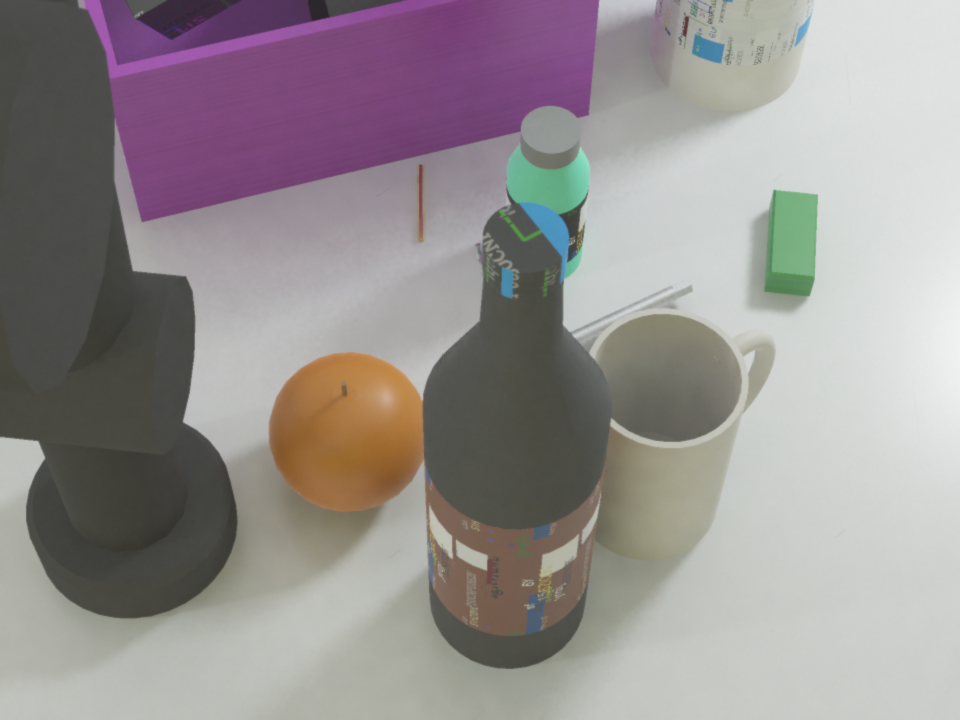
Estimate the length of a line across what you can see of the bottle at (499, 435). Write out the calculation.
Physical size ~ 7.3 cm
Endpoints: (423, 435), (608, 435)
Size in the image = 608 - 423 = 185 px
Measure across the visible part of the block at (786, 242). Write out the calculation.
Physical size ~ 2.6 cm
Endpoints: (767, 241), (815, 244)
Size in the image = sqrt((815 - 767)**2 + (244 - 241)**2) = 48 px
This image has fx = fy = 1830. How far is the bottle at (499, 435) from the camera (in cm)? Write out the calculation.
Distance from the camera = focal length * physical size / size in the image = 1830 * 7.3 / 185 = 72.2 cm
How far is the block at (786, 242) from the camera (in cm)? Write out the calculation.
Distance from the camera = focal length * physical size / size in the image = 1830 * 2.6 / 48 = 99.1 cm
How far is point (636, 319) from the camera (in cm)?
83.9
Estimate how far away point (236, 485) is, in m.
0.92
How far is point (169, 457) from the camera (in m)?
0.83
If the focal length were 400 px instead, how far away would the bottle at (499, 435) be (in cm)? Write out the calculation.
Distance from the camera = focal length * physical size / size in the image = 400 * 7.3 / 185 = 15.8 cm
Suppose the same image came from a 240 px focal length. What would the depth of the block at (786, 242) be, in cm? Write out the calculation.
Distance from the camera = focal length * physical size / size in the image = 240 * 2.6 / 48 = 13.0 cm
